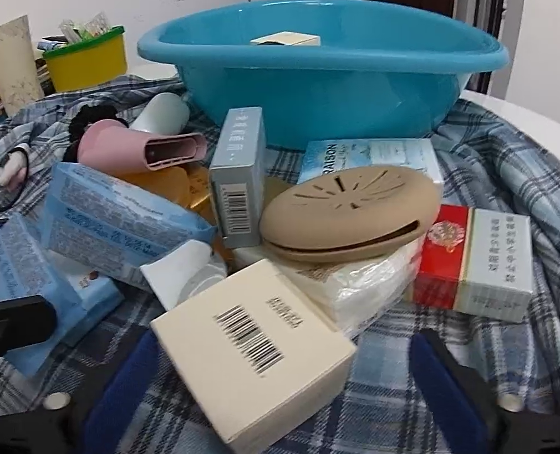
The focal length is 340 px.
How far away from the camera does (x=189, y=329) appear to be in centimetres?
10.6

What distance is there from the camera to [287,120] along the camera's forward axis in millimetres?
228

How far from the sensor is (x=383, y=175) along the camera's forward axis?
0.156m

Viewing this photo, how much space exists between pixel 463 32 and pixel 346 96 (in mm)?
210

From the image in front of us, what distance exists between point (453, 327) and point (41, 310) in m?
0.178

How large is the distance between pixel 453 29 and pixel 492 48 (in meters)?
0.112

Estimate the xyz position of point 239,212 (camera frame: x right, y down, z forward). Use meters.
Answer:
(-0.018, -0.006, 0.149)

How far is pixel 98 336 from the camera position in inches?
5.73

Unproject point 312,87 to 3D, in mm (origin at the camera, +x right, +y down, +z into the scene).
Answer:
(20, -86, 196)

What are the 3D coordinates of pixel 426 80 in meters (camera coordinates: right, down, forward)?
(0.096, -0.097, 0.195)

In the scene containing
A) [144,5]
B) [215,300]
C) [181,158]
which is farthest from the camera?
[144,5]

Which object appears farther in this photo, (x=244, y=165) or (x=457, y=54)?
(x=457, y=54)

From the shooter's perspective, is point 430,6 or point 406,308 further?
point 430,6

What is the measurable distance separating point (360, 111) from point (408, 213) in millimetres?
119

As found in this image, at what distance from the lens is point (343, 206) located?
0.462ft

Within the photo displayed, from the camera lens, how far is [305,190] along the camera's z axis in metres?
0.165

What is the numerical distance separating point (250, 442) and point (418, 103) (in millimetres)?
225

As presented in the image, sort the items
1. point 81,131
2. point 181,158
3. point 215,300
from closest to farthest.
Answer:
1. point 215,300
2. point 181,158
3. point 81,131

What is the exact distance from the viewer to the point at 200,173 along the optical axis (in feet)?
0.632

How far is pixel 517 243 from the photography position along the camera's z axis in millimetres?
135

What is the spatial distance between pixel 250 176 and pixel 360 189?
52 millimetres

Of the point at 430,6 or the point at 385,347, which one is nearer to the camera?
the point at 385,347

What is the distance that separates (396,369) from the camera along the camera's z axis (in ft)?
0.442
